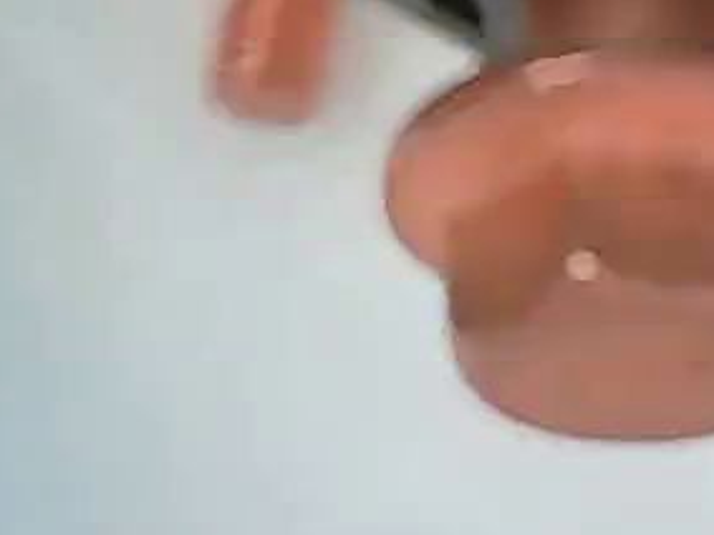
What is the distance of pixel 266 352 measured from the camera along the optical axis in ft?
0.678

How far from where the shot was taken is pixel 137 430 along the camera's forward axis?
0.211 m

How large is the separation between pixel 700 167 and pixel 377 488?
0.148 m

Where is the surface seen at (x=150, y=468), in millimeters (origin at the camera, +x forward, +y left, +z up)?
(213, 39, -38)

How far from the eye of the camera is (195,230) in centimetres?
19.9

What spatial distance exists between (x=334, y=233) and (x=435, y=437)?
0.142ft

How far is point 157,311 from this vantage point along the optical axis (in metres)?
0.204

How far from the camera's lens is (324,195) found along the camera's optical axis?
19.7cm

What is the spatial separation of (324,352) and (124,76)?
6.0 cm

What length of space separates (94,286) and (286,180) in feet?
0.130

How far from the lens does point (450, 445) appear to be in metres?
0.212

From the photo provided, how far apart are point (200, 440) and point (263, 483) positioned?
0.015 metres

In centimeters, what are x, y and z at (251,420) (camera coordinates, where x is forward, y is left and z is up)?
(21.1, 2.0, -2.8)

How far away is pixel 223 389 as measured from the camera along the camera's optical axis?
209mm

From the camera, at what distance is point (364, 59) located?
190mm

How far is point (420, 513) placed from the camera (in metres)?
0.216

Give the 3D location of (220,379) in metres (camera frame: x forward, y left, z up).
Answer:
(0.208, 0.025, -0.020)
